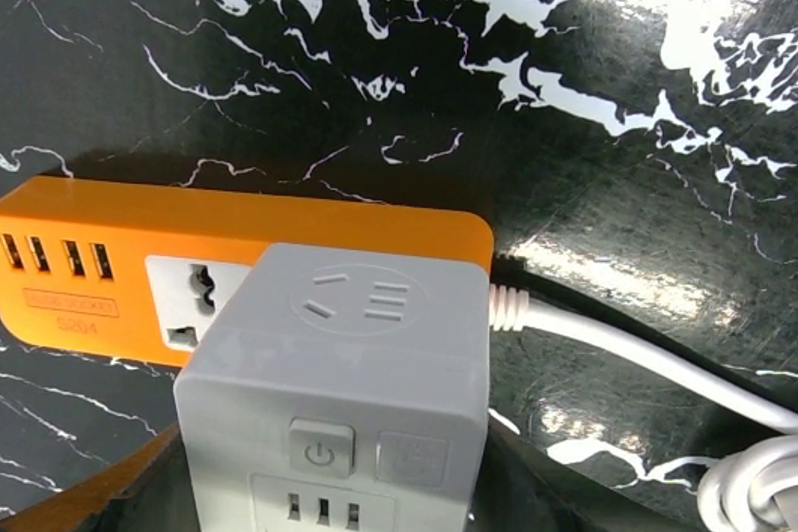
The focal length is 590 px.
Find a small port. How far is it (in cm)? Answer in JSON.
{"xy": [71, 247], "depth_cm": 17.4}
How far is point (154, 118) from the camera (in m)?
0.175
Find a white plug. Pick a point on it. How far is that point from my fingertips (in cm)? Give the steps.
Where the fingertips would meet: at (339, 430), depth ≈ 14.9 cm
White plug: at (331, 392), depth ≈ 10.5 cm
Forward = object depth - fingertip depth = 10.5 - 14.9 = -4.4 cm
Right of the fingertips ≈ -0.1 cm
Down from the fingertips ≈ -1.2 cm
Straight-line distance = √(forward² + right² + down²) = √((-4.4)² + (-0.1)² + (-1.2)²) = 4.6 cm
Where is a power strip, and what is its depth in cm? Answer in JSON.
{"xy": [97, 267], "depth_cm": 17.4}
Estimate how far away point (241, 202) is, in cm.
17.6
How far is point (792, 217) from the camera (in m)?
0.153
